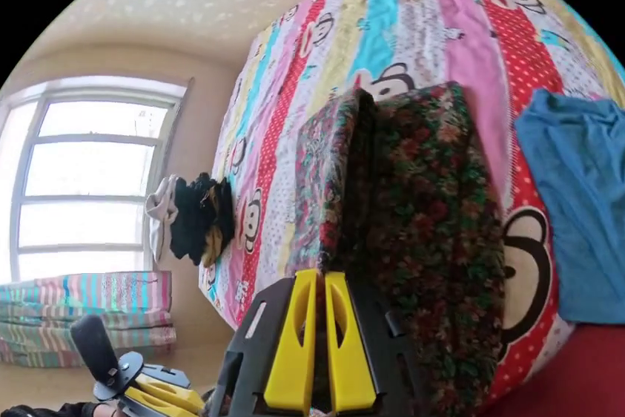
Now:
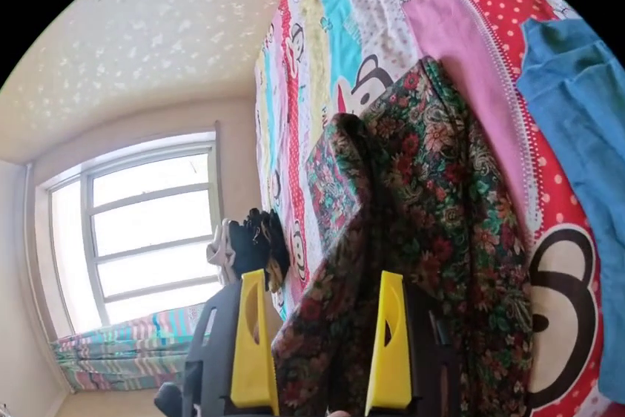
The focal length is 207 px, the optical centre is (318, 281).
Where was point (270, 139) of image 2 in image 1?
[247, 108]
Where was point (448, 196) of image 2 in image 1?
[450, 174]
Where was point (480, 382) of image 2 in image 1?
[457, 330]
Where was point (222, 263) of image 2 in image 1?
[161, 217]
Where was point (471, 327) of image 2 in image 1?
[450, 280]
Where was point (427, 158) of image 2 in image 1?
[437, 145]
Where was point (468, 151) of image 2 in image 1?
[467, 150]
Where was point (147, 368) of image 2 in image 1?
[51, 341]
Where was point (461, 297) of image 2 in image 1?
[450, 249]
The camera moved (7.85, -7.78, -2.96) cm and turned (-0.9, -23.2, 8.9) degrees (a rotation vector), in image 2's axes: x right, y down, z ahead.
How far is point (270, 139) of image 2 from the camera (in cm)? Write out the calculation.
Same point in image 1: (247, 108)
Lens distortion: too large to triangulate
Estimated depth ≈ 70.1 cm
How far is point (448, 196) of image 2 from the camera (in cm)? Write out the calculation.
Same point in image 1: (450, 174)
Lens distortion: too large to triangulate
Estimated depth ≈ 14.5 cm
